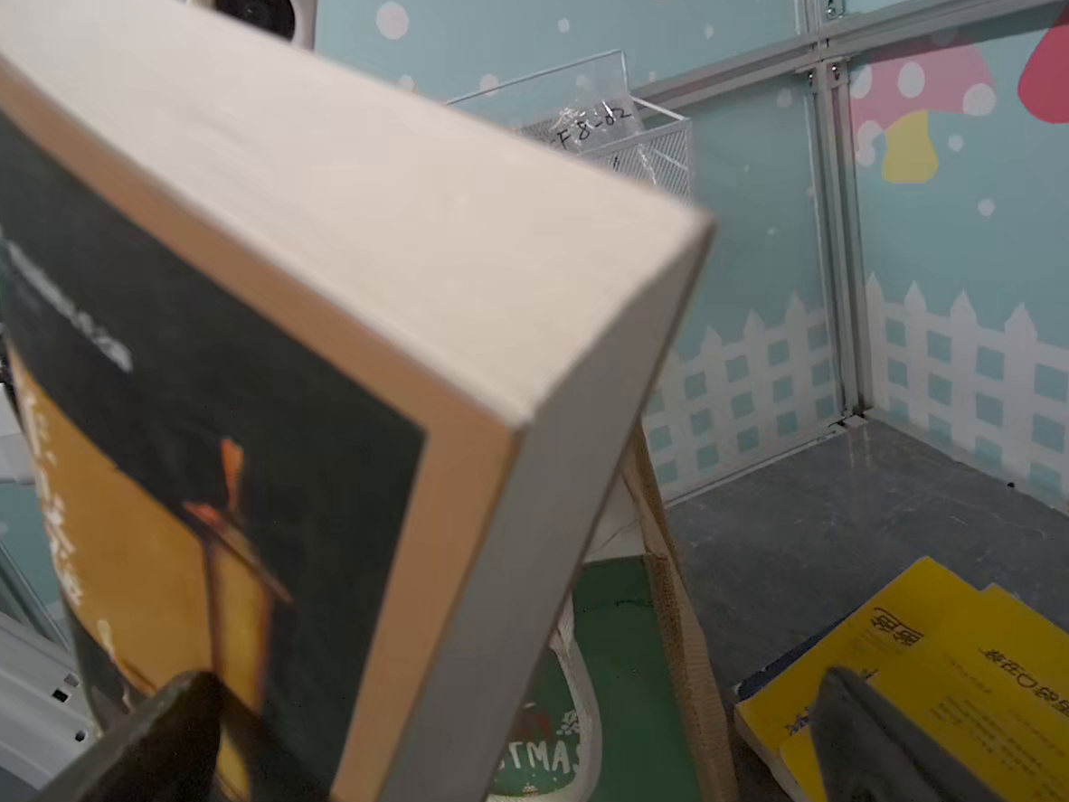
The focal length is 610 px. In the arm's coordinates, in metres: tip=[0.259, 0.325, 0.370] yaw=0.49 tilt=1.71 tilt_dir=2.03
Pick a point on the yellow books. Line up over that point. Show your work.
Yellow books: at (1029, 718)
Spot straight below the gripper: (523, 717)
Gap right in the image ≈ 0.242 m
Gap up in the image ≈ 0.216 m
Image right, in the arm's axes = (cos(yaw), sin(yaw)) = (cos(0.49), sin(0.49)) = (0.882, 0.471)
Image up, in the arm's axes = (-sin(yaw), cos(yaw)) = (-0.471, 0.882)
Move = gap right * image right + gap up * image up = 0.242 * (0.882, 0.471) + 0.216 * (-0.471, 0.882) = (0.112, 0.304) m
Target = tip + move = (0.259, 0.325) + (0.112, 0.304) = (0.371, 0.629) m
Length of the move = sqrt(0.112^2 + 0.304^2) = 0.324 m
Lined up already (within 0.02 m)? 0.324 >= 0.02, so no
